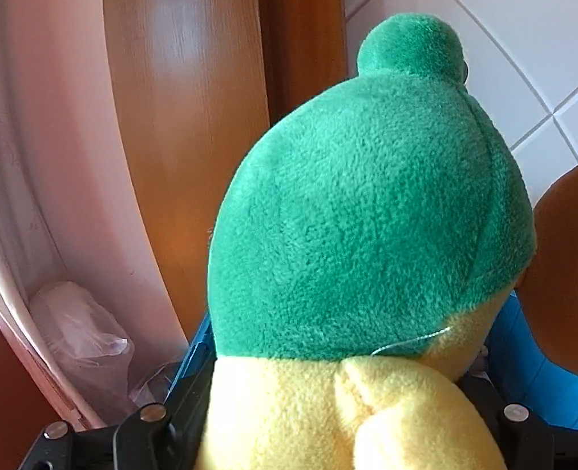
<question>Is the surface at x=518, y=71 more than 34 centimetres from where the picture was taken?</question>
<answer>Yes</answer>
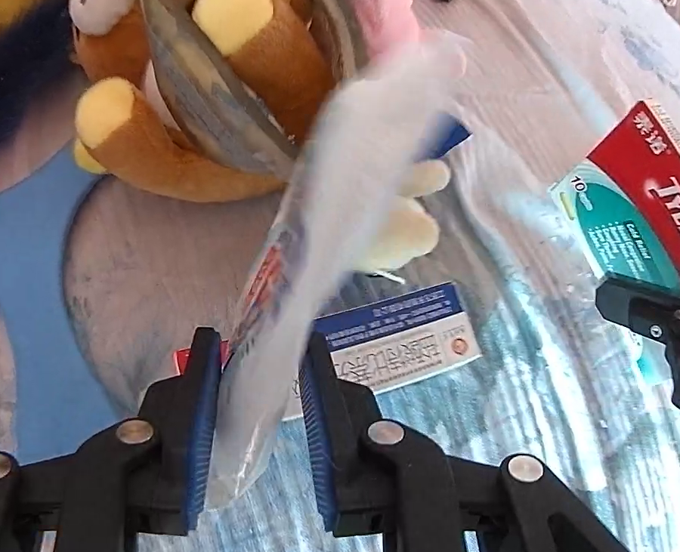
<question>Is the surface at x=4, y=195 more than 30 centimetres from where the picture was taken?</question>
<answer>No</answer>
